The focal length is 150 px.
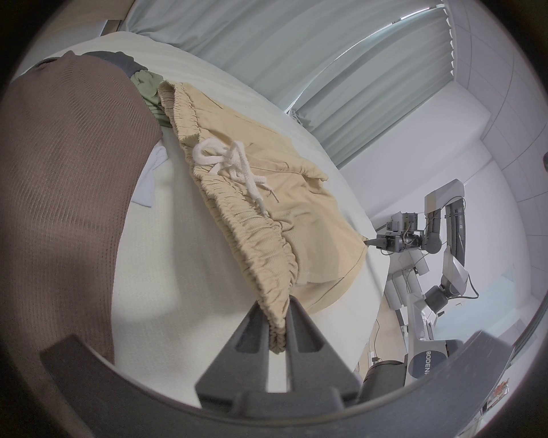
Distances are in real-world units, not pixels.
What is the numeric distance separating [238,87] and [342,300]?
91.5 cm

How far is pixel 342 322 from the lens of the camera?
19.8cm

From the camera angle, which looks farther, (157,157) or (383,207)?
(383,207)

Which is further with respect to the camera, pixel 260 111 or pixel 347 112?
pixel 347 112

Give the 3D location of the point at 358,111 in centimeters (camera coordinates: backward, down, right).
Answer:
(-128.1, -120.9, 95.2)

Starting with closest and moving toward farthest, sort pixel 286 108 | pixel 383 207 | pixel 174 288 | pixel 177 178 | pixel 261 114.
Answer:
1. pixel 174 288
2. pixel 177 178
3. pixel 261 114
4. pixel 286 108
5. pixel 383 207

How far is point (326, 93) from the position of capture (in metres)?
1.043

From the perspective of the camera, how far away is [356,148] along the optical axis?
1.817m

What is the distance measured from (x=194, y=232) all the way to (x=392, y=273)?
9.648 ft

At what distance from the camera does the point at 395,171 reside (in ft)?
5.355

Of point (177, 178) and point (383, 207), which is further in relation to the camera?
point (383, 207)

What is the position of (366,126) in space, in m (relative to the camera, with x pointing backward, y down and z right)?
(-1.487, -1.164, 1.167)

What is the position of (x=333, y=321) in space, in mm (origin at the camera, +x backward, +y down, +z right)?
(-186, 155, 91)

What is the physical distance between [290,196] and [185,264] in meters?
0.190

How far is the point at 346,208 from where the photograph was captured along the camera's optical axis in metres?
0.586

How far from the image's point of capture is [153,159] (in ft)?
0.391

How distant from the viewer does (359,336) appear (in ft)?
0.682

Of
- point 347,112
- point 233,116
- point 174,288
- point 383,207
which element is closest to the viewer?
point 174,288

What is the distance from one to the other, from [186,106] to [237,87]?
61.0 cm

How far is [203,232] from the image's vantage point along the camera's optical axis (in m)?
0.133

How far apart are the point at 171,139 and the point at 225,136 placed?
0.080 metres

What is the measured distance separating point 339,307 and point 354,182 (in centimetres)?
221.1

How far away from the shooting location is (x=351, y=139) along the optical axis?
5.374 ft
